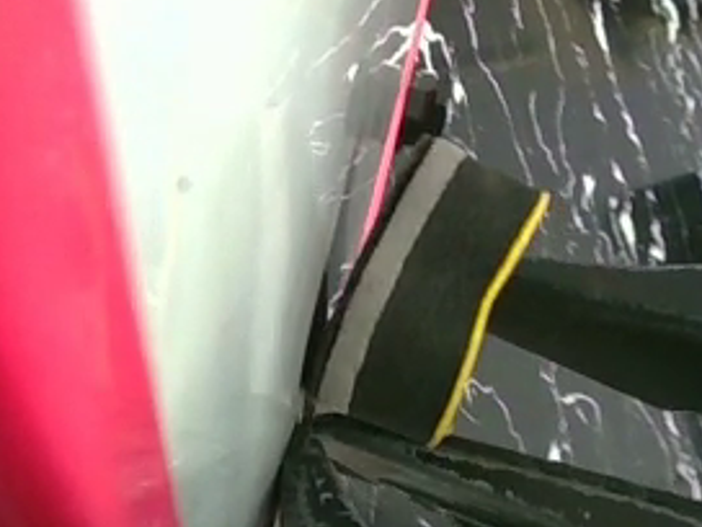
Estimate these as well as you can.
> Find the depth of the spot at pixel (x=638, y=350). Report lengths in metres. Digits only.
0.159
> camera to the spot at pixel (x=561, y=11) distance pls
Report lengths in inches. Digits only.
19.7
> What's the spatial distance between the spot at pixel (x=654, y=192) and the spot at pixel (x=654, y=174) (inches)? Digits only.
0.4
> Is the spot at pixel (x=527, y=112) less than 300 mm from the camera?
no
